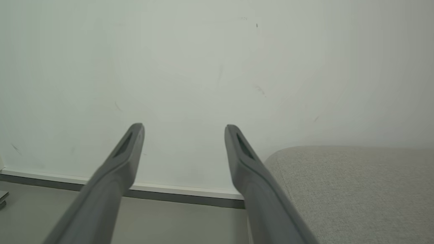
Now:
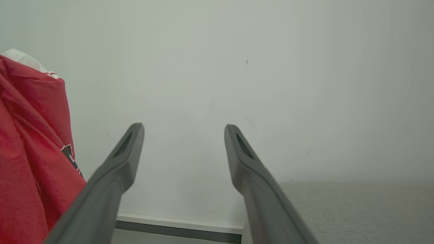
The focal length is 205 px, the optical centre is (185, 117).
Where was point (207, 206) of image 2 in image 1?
[214, 174]
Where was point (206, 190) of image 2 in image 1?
[213, 158]
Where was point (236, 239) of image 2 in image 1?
[240, 204]
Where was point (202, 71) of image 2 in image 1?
[210, 36]
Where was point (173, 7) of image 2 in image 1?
out of view
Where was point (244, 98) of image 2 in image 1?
[253, 65]
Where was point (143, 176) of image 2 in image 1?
[151, 146]
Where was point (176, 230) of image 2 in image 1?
[184, 198]
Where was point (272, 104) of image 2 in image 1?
[281, 70]
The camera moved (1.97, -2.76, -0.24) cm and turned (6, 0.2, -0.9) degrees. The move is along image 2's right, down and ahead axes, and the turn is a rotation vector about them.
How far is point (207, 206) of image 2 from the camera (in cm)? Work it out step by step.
In image 1: (214, 174)
Lens distortion: small
With the camera's turn undone = (214, 174) rotated by (-6, -0.2, 0.9) degrees = (213, 198)
Disparity in y = 198 - 206 = -8 px, too small to triangulate
Depth ≈ 66.7 cm
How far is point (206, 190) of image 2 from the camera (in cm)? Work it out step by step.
In image 1: (213, 158)
Lens distortion: small
With the camera's turn undone = (213, 158) rotated by (-6, -0.2, 0.9) degrees = (212, 181)
Disparity in y = 181 - 190 = -9 px, too small to triangulate
Depth ≈ 64.9 cm
